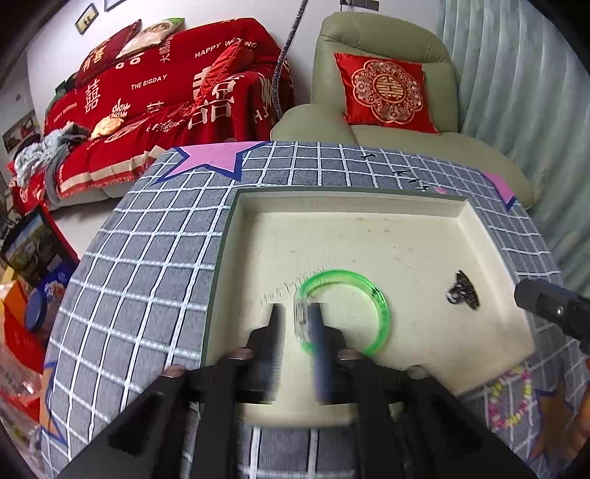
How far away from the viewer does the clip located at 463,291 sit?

6.8 inches

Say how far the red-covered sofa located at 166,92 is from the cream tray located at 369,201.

58.2 inches

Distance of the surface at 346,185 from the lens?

11.4 inches

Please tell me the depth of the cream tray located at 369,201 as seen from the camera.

9.5 inches

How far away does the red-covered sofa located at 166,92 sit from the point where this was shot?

38.2 inches

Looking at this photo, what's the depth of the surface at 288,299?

7.3 inches

